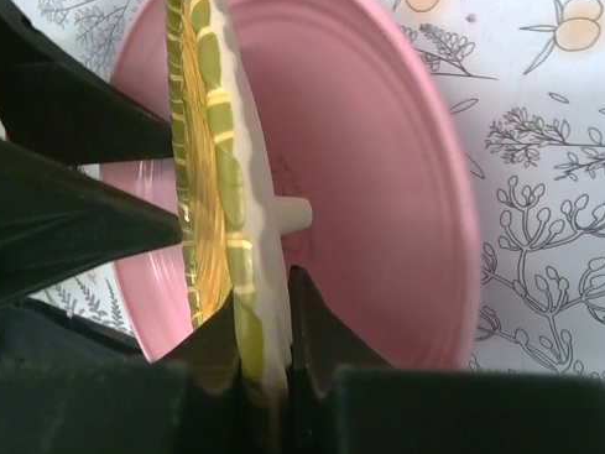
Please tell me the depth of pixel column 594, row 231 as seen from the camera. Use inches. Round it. That's 6 in.
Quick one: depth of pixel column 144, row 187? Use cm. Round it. Pixel column 144, row 187 sits about 24 cm away.
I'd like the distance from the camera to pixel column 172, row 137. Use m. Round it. Estimated at 0.21 m.
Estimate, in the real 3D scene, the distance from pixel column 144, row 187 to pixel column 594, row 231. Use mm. About 195 mm apart.
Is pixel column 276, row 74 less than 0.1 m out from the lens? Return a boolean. false
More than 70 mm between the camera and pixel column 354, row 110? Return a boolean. true
